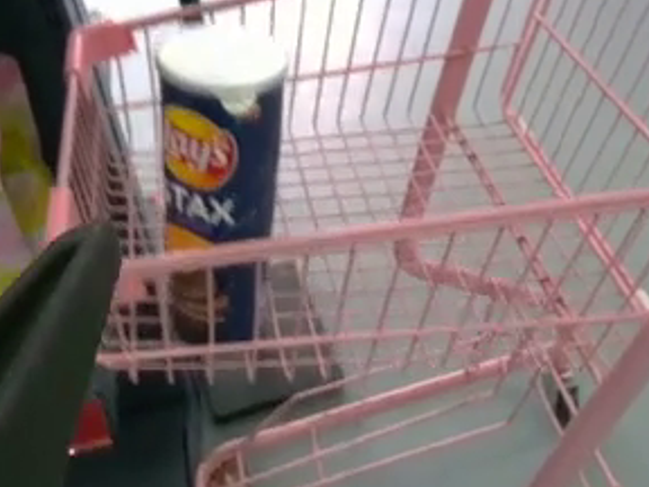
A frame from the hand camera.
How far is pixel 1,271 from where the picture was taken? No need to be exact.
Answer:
58 centimetres
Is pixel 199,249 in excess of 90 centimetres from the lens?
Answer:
no
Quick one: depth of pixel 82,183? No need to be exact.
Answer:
50 centimetres
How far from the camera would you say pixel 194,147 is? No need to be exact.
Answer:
40 centimetres
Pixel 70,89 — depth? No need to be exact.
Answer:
54 centimetres
